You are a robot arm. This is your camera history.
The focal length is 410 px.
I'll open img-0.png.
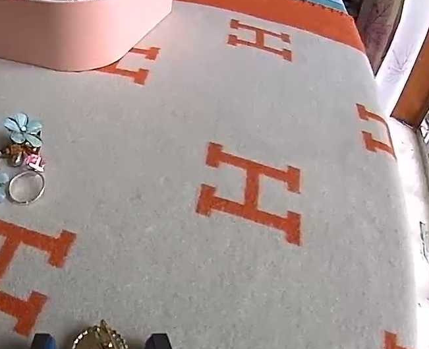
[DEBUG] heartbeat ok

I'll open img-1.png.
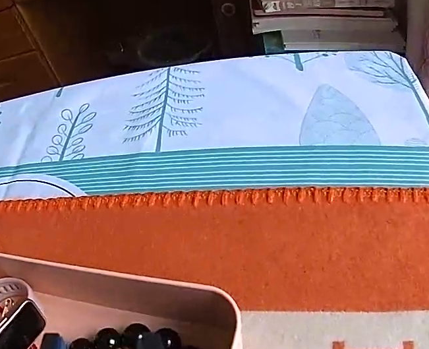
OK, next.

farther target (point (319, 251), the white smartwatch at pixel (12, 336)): point (319, 251)
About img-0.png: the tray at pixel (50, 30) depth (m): 0.202
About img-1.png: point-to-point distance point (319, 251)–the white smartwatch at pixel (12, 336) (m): 0.174
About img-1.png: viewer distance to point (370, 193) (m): 0.239
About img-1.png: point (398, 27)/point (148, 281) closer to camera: point (148, 281)
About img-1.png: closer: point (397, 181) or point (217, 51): point (397, 181)
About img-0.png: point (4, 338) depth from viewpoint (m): 0.113
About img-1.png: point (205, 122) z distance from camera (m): 0.304
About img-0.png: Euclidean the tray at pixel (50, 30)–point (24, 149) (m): 0.079
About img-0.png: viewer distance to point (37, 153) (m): 0.172
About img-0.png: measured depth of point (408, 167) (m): 0.821
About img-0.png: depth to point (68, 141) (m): 0.181
